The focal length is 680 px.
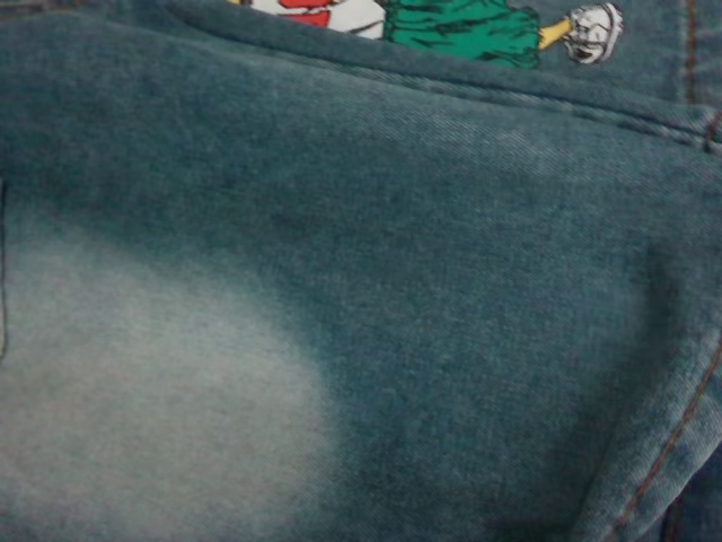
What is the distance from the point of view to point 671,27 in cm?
24.5

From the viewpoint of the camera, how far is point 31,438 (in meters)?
0.231

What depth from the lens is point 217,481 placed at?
22.2 centimetres

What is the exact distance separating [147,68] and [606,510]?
202mm

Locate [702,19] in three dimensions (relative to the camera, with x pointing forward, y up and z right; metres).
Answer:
(0.244, 0.089, 0.118)

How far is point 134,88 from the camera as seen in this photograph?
0.233 metres

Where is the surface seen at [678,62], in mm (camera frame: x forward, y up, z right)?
(241, 73, 108)

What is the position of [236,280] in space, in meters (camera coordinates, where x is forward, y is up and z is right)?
(0.238, -0.003, -0.046)

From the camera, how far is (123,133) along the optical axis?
24.5 cm

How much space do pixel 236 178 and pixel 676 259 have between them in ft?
0.494

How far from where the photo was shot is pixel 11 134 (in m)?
0.250

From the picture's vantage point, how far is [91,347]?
0.777ft

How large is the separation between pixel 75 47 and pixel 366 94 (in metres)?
0.101

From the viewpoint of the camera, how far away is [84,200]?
25.0cm

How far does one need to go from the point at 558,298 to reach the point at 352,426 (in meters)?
0.079

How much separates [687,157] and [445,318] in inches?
3.58

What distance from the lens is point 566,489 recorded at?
208mm

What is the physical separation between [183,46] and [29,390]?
127mm
